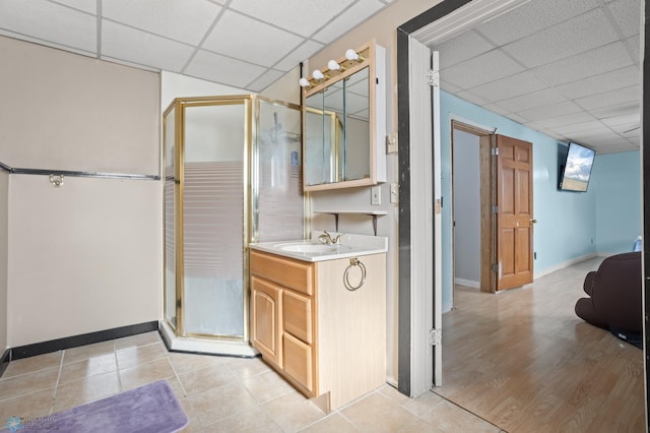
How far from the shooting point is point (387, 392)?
191 cm

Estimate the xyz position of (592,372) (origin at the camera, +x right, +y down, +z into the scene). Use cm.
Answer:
(177, 103, 212)

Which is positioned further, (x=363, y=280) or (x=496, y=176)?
(x=496, y=176)

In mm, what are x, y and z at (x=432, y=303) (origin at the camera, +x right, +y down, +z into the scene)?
(649, 526, 1948)

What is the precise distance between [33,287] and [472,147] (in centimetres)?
489

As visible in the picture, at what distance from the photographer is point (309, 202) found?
2.74 m

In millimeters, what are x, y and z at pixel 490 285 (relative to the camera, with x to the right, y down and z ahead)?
(2082, 865, 4055)

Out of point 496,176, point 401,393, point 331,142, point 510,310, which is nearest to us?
point 401,393

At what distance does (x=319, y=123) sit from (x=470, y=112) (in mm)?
2117

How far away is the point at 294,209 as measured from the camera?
269 centimetres

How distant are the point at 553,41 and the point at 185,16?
2.57m

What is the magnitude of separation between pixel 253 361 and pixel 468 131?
3.41 metres

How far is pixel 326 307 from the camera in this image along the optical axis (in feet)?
5.75

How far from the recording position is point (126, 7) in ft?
6.59

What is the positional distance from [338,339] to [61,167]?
100 inches

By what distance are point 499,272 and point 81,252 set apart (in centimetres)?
438

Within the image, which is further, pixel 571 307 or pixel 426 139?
pixel 571 307

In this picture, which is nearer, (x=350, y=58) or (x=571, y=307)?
(x=350, y=58)

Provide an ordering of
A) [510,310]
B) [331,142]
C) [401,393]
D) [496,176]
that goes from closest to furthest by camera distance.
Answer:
1. [401,393]
2. [331,142]
3. [510,310]
4. [496,176]

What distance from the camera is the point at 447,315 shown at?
3.27 m

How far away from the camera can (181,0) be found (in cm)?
194

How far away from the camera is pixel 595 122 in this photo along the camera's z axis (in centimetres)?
442

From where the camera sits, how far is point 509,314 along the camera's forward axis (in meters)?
3.28
